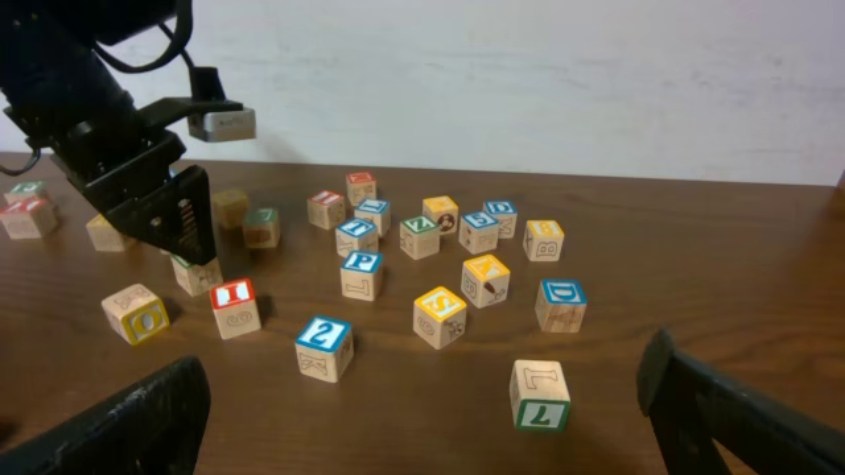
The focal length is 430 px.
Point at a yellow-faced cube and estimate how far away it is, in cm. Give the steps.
Position in the image: (134, 308)
Opposite edges: (111, 326), (159, 300)
Apparent size = √((159 − 111)² + (326 − 300)²) = 55 px
Real size ≈ 3.8 cm
Depth = focal length × real size ÷ apparent size = 430 × 3.8 ÷ 55 = 29.7 cm
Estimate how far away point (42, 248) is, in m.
0.431
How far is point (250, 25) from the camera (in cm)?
52.6
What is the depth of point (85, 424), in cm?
6.5
